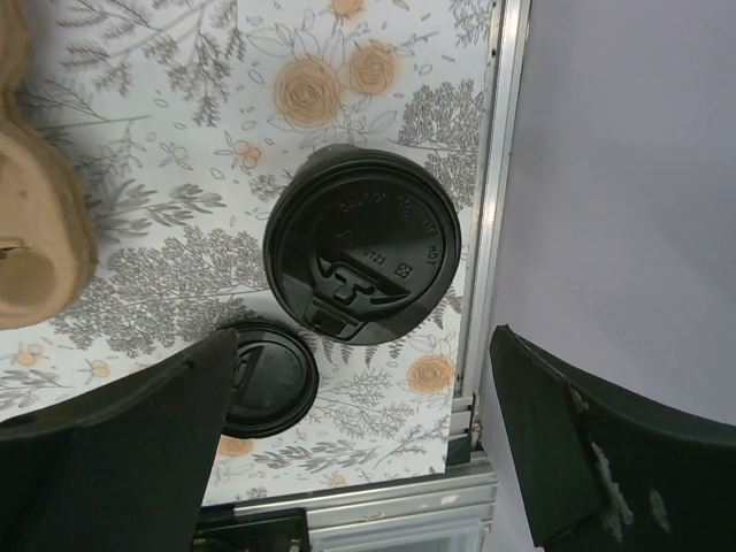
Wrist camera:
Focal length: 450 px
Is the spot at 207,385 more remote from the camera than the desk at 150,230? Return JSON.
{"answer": false}
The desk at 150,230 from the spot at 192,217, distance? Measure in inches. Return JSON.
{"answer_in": 1.1}
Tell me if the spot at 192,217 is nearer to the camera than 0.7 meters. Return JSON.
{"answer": true}
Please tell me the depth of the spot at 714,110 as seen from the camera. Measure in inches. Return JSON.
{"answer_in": 7.0}
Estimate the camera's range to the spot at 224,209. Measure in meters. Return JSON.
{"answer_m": 0.292}
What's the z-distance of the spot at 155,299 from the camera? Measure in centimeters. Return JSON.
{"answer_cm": 31.1}
